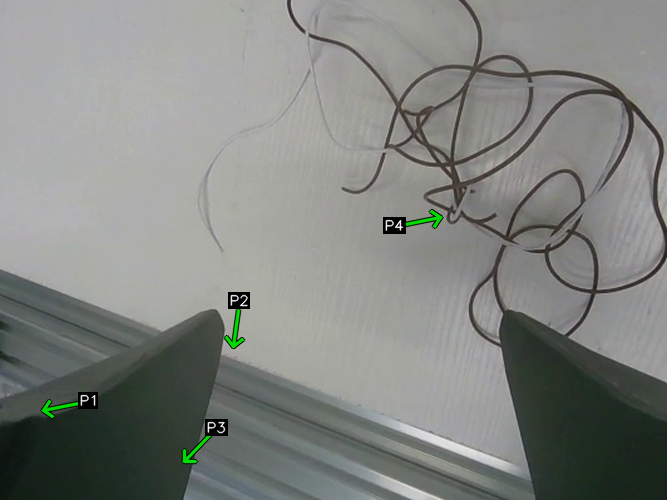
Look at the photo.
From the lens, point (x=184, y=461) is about 12.2 cm away.
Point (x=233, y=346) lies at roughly 34.9 cm from the camera.
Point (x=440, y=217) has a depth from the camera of 27.3 cm.
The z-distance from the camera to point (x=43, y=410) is 7.4 cm.
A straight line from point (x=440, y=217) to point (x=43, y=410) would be 22.9 cm long.
